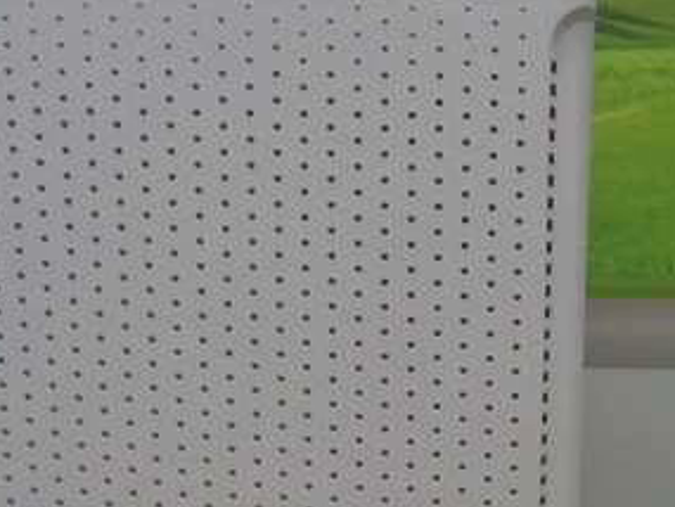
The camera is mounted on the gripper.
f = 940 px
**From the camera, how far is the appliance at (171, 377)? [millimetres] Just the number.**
638

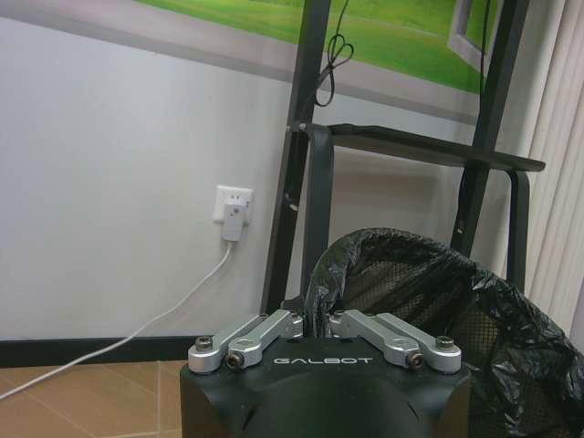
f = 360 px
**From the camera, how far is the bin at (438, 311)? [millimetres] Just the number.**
280

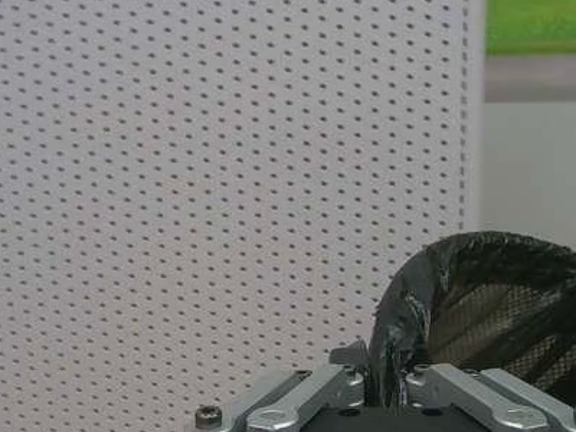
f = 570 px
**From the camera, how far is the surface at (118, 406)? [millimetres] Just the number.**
641

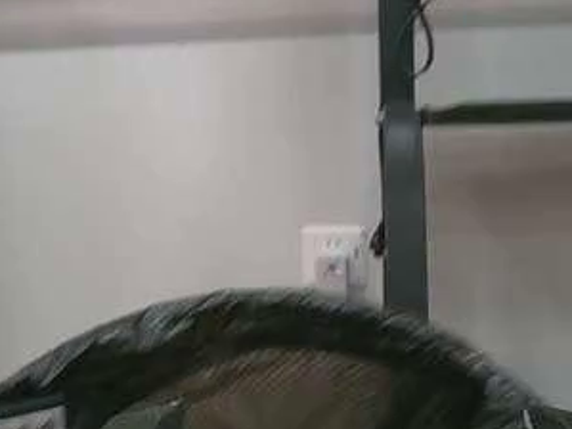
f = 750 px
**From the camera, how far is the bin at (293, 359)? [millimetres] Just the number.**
303

